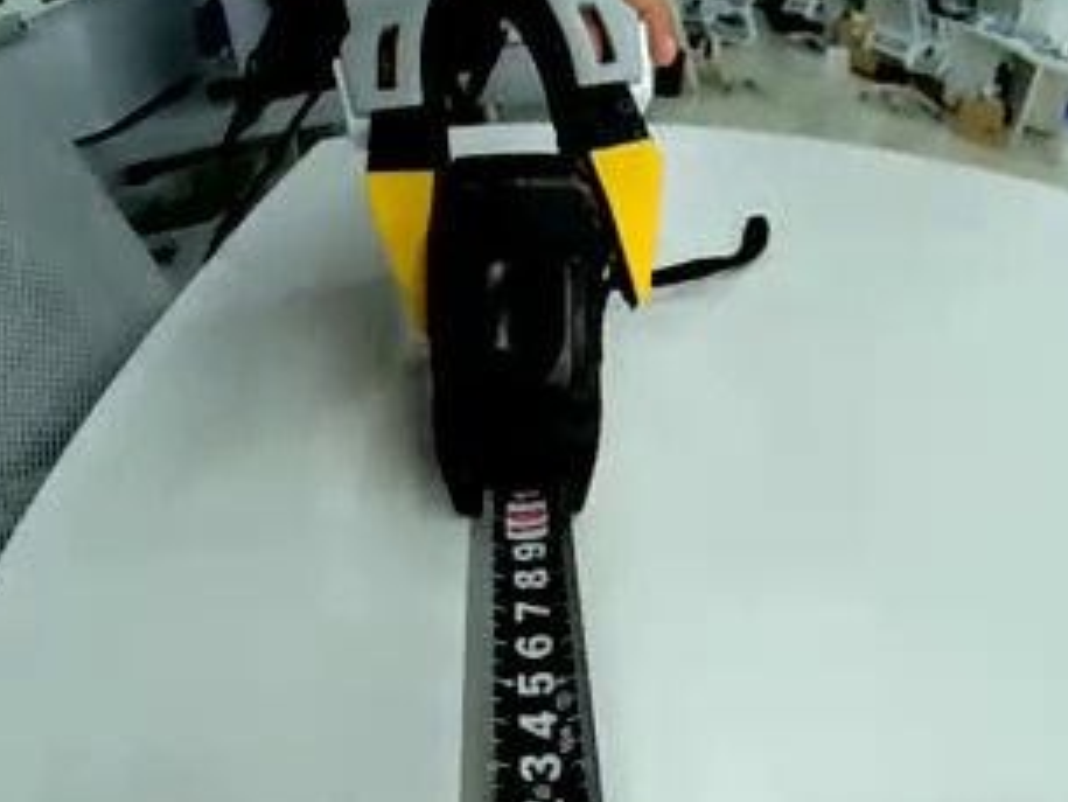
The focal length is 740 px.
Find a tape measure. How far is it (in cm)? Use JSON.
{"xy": [544, 768], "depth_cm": 14.1}
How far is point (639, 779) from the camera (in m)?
0.153
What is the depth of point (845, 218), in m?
0.388
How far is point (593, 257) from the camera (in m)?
0.184
